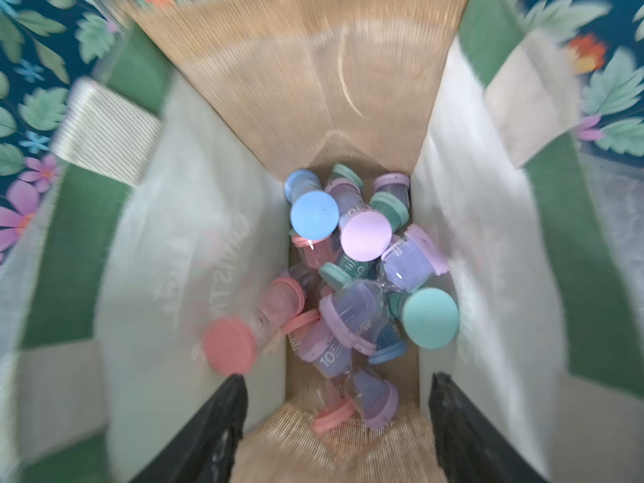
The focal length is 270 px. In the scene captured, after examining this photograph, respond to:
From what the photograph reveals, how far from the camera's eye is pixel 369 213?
214 millimetres

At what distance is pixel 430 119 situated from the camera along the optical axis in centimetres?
20.3

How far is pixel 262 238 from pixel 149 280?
4.97 inches

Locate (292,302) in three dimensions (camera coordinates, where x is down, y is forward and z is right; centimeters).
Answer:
(5.9, 28.5, -3.0)

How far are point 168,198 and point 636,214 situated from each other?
464 mm

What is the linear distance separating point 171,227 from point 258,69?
0.341 ft

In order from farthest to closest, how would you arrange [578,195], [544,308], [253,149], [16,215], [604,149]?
[16,215]
[604,149]
[253,149]
[544,308]
[578,195]

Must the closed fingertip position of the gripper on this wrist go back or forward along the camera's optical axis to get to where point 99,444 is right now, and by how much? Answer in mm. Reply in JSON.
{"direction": "forward", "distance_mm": 29}

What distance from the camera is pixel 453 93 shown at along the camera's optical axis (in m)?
0.16

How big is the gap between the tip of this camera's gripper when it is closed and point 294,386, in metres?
0.23

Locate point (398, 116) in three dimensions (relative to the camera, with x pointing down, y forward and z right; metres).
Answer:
(-0.091, 0.209, 0.060)

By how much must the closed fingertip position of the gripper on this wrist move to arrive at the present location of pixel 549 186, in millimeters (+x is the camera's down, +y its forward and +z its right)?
(-69, 9, 88)

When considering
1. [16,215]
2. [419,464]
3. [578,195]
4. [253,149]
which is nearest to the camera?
[578,195]

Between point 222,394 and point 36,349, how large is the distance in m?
0.09

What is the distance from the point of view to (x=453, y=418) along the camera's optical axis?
7.1 centimetres

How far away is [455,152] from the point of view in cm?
17.4

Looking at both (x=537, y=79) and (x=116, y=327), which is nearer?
(x=537, y=79)

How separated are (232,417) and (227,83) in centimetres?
16.9

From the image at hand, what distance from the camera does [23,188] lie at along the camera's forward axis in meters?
0.46

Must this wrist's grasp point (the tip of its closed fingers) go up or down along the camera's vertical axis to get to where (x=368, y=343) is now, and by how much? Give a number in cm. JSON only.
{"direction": "down", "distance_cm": 3.4}

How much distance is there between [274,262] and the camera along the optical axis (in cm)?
29.8

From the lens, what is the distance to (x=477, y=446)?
6.2cm

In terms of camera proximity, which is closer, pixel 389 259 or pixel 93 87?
pixel 93 87

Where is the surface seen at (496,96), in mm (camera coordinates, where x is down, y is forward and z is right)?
(-64, 123, 82)

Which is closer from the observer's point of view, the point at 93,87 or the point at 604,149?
the point at 93,87

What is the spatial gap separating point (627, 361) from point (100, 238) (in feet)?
0.68

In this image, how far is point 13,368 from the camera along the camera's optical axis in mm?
104
